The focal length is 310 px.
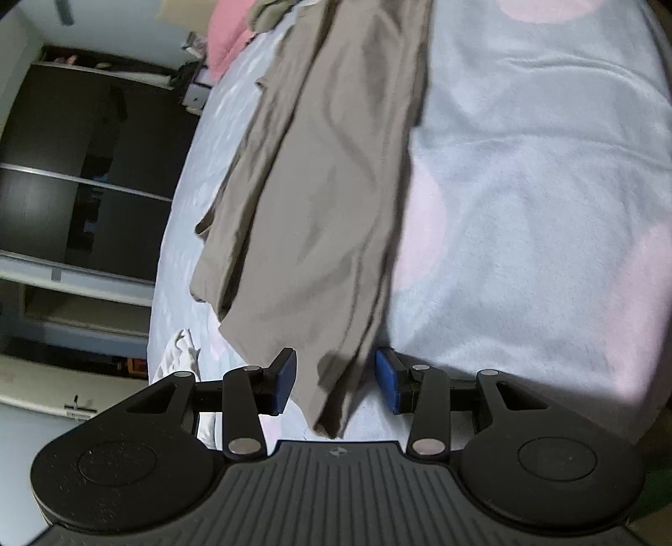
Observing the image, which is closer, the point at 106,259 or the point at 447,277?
the point at 447,277

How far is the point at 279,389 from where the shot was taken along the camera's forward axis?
0.333 feet

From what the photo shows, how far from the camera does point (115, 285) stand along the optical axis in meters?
2.02

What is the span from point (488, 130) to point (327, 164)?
4.12 inches

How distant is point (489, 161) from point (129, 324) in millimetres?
4010

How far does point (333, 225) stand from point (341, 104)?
0.08 metres

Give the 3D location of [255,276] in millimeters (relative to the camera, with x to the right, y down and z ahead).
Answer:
(-65, -4, 245)

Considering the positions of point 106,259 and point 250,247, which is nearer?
point 250,247

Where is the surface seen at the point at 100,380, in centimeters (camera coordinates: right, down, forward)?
(-199.8, 82.9, 199.4)

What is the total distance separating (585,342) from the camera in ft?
0.23

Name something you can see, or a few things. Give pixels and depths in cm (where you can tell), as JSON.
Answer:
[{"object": "pink pillow", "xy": [227, 33], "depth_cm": 83.4}, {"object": "crumpled white cloth", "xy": [179, 357]}, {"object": "olive garment", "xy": [269, 13]}, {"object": "dark sliding-door wardrobe", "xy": [84, 167], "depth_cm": 170.9}, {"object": "pale blue blanket", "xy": [524, 189], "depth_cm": 9.2}]

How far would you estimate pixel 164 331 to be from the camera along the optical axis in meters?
0.80

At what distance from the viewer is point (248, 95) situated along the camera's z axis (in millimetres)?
504

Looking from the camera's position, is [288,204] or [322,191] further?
[288,204]

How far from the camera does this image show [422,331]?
11.9 cm

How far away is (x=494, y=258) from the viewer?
0.10 meters

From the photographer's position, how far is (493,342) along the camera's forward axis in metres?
0.10

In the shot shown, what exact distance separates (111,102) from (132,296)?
1.59m
